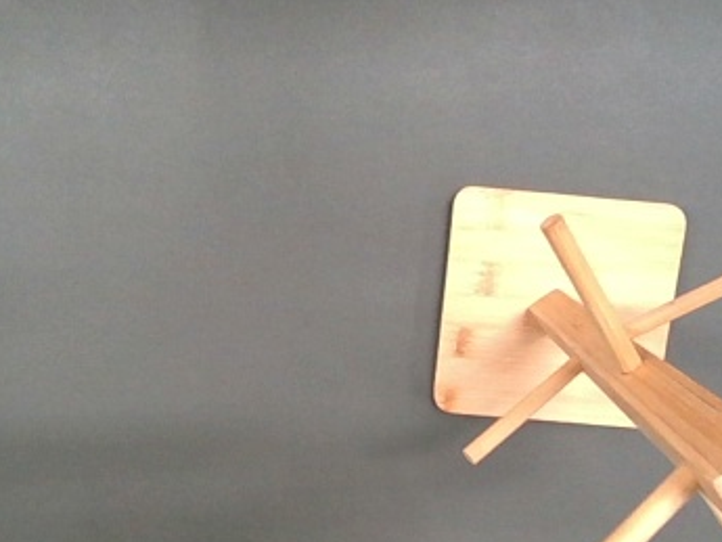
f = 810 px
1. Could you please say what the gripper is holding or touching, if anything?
No gripper is visible in the photo, and nothing is seen being held.
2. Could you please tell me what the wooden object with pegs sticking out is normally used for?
Hanging mugs or similar items
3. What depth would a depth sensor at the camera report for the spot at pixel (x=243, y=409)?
approximately 59.5 cm
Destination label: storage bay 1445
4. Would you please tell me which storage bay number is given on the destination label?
The destination label gives storage bay 1445.
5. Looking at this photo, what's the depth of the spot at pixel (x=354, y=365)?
approximately 59.0 cm
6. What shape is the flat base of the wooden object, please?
Square with rounded corners
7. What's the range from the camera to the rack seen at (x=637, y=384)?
approximately 34.0 cm
